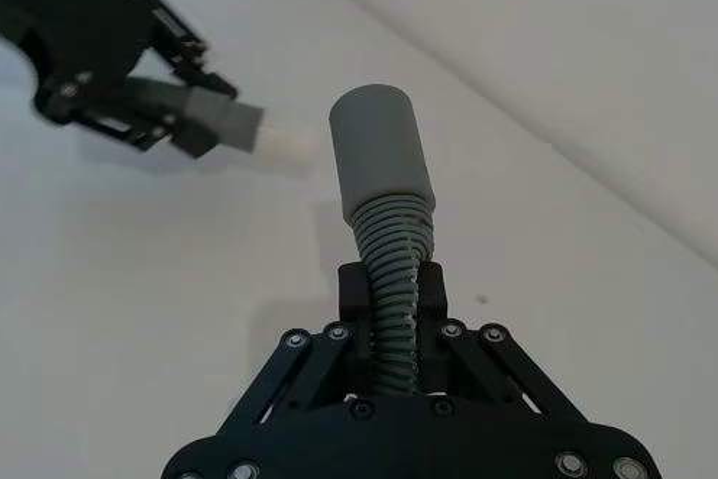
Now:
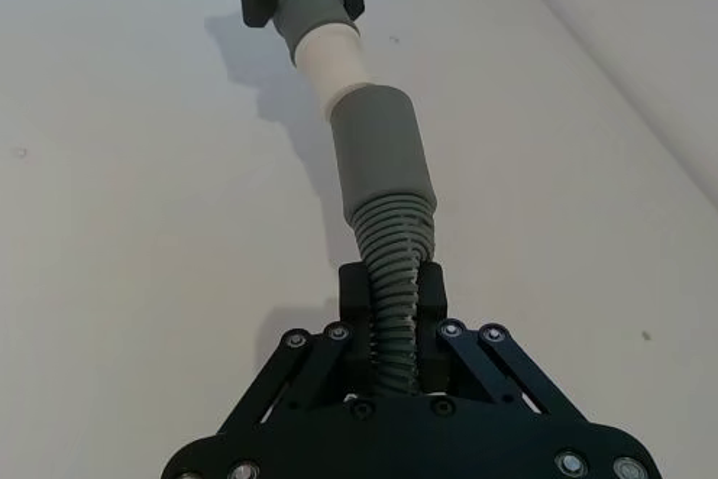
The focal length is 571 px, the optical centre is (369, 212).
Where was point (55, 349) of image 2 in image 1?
out of view
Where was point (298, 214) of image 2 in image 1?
[53, 323]
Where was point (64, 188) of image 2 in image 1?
out of view
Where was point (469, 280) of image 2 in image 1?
[273, 316]
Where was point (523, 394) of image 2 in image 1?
on the gripper
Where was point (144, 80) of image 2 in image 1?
out of view
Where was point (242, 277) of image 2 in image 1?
out of view
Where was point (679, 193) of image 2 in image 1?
[481, 130]
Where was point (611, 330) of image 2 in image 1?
hidden
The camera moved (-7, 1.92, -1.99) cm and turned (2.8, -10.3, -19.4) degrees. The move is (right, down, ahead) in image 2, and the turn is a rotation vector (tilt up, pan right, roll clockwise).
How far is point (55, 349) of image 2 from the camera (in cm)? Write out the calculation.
Match in image 1: out of view, so can't triangulate
Depth by eye ≈ 21.6 cm
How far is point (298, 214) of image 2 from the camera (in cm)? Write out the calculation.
Match in image 1: (53, 323)
Lens distortion: small
Corrected for the turn = (53, 323) rotated by (-2.8, 10.3, 19.4) degrees = (152, 255)
Disparity in x = 152 - 298 = -146 px
Pixels from centre = 152 - 369 = -217 px
Depth = (focal length * move right - pixels from centre * move ahead) / disparity = (571 * (-7) - (-217) * (-1.99)) / (-146) = (-3997 - 431.83) / (-146) = -4428.83 / (-146) = 30.3 cm
